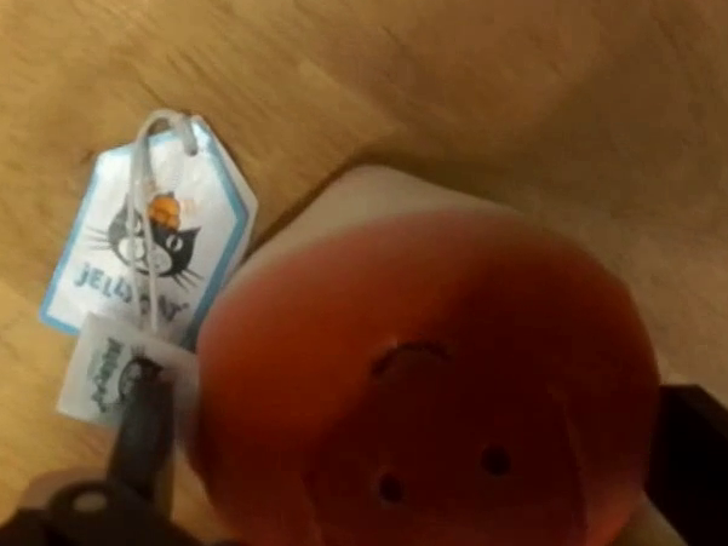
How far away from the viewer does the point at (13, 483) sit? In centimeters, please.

About 19.7 centimeters.

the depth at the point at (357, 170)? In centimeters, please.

About 18.4 centimeters.

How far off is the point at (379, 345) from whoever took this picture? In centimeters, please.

About 13.1 centimeters.

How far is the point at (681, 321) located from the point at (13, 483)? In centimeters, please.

About 15.5 centimeters.

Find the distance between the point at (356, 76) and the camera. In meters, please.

About 0.180 meters.

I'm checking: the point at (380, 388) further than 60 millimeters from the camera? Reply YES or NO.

YES.

